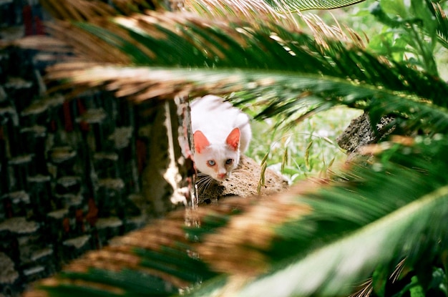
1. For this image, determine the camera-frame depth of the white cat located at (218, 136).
Looks like 1.724 m.
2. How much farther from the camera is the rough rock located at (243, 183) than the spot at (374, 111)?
The rough rock located at (243, 183) is farther by 0.678 m.
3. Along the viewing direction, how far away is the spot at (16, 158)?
Around 0.910 m.
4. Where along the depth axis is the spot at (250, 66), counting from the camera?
Roughly 0.908 m from the viewpoint.
